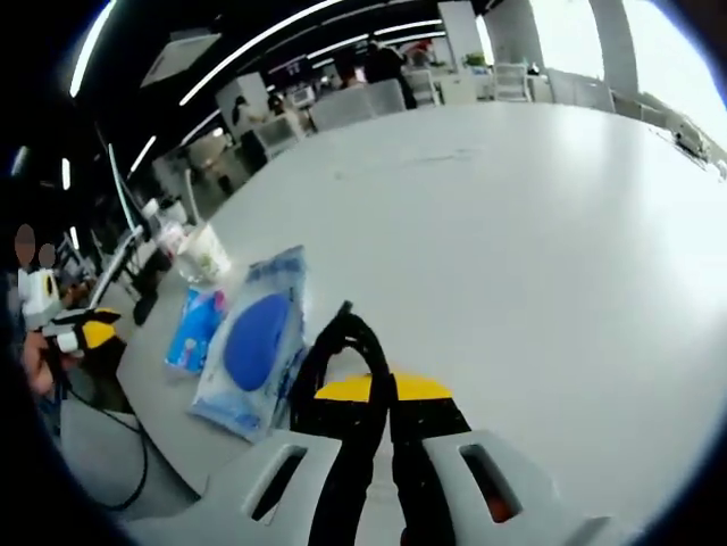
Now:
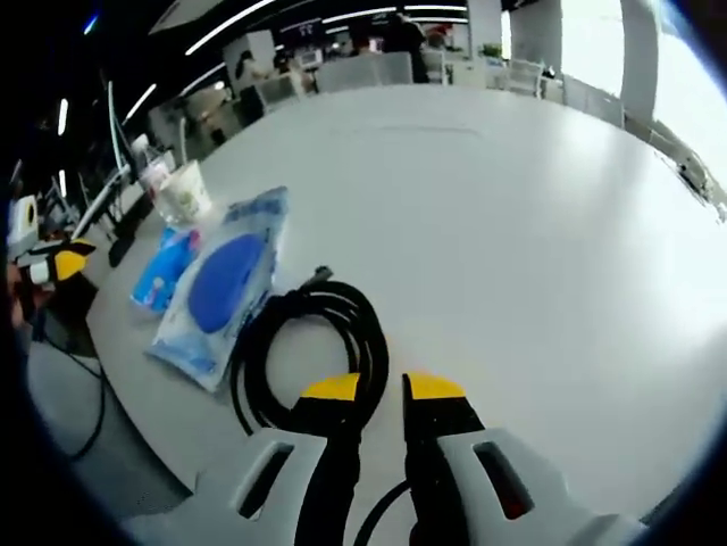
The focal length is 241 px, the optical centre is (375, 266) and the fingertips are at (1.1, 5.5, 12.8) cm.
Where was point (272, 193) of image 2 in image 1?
[289, 253]
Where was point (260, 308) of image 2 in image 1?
[297, 368]
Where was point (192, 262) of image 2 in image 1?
[221, 322]
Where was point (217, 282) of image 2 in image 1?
[250, 343]
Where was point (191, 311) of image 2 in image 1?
[228, 370]
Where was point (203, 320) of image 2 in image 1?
[242, 379]
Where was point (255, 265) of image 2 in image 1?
[284, 324]
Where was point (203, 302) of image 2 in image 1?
[239, 361]
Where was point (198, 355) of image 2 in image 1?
[241, 412]
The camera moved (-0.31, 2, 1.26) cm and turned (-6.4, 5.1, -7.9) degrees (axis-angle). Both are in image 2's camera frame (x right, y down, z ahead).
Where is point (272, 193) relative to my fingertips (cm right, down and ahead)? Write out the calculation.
Match in image 1: (289, 253)
Lens distortion: too large to triangulate
Estimated depth ≈ 24.0 cm
Right of the camera ≈ -11.4 cm
Down from the camera ≈ -8.0 cm
From the fingertips = (right, down, depth) - fingertips = (-11.4, -8.0, 24.0) - (1.1, 5.5, 12.8) = (-12.5, -13.5, 11.2) cm
If I closed now, would that point be between the fingertips? no
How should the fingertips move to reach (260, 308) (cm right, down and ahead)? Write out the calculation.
Match in image 1: (297, 368)
Lens distortion: too large to triangulate
Estimated depth ≈ 17.0 cm
Right of the camera ≈ -8.9 cm
Down from the camera ≈ 3.3 cm
From the fingertips = (right, down, depth) - fingertips = (-8.9, 3.3, 17.0) - (1.1, 5.5, 12.8) = (-10.0, -2.2, 4.2) cm
If I closed now, would that point be between the fingertips? no
